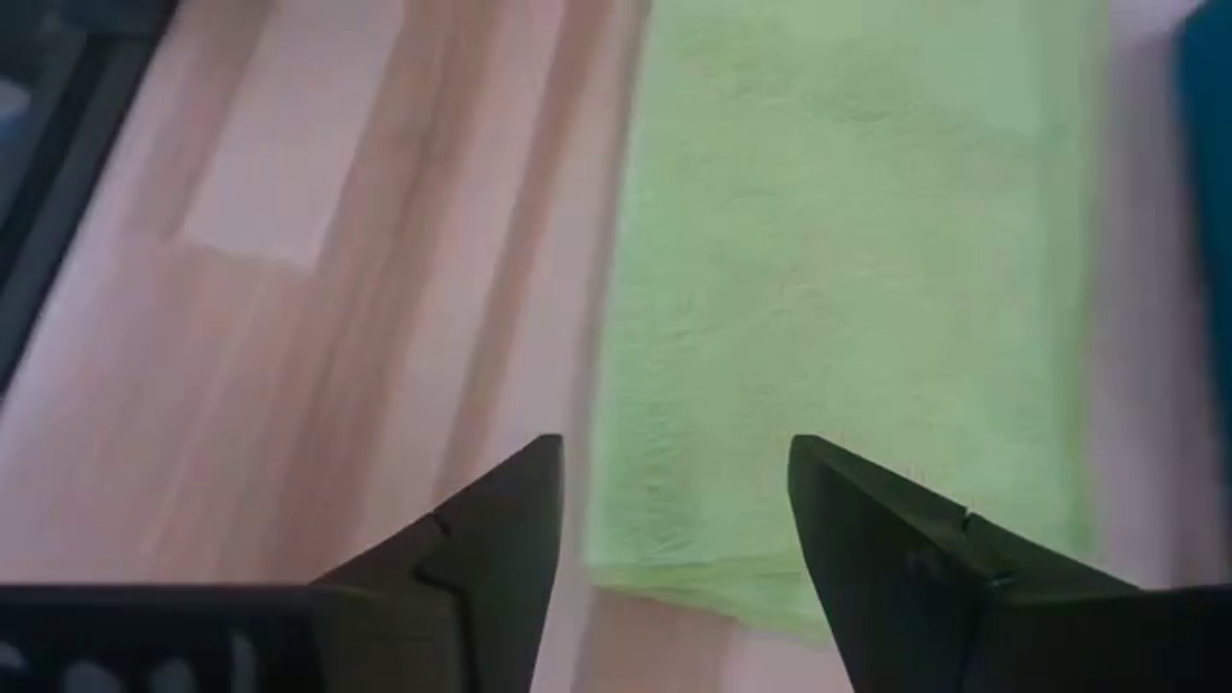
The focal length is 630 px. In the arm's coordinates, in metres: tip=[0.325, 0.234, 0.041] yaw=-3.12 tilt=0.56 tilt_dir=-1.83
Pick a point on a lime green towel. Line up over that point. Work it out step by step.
Lime green towel: pixel (849, 299)
Where the gripper would land: (625, 457)
Offset right in the image: about 0.069 m
Offset up in the image: about 0.047 m
Image right, in the arm's axes = (cos(yaw), sin(yaw)) = (cos(-3.12), sin(-3.12)) = (-1.000, -0.022)
Image up, in the arm's axes = (-sin(yaw), cos(yaw)) = (0.022, -1.000)
Move = offset right * image right + offset up * image up = 0.069 * (-1.000, -0.022) + 0.047 * (0.022, -1.000) = (-0.068, -0.049) m
Target = tip + move = (0.325, 0.234) + (-0.068, -0.049) = (0.257, 0.185) m
Distance to move = sqrt((-0.068)^2 + (-0.049)^2) = 0.084 m
Already lined up (within 0.02 m)? 0.084 >= 0.02, so no
